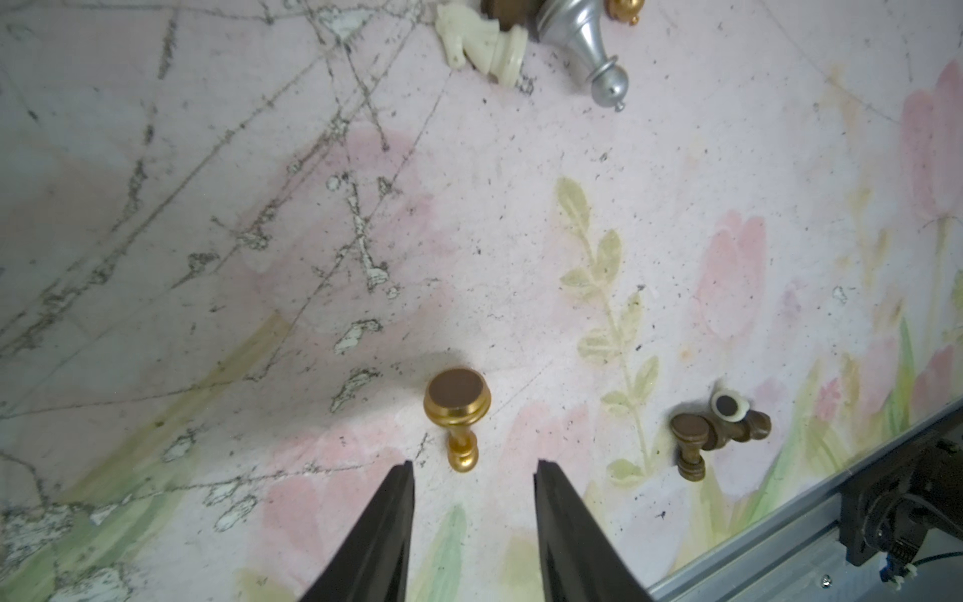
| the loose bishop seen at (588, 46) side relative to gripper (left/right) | right |
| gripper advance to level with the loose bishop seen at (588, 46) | 8 cm |
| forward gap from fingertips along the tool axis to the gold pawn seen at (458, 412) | 3 cm |
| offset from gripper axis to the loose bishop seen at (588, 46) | right 4 cm, up 11 cm |
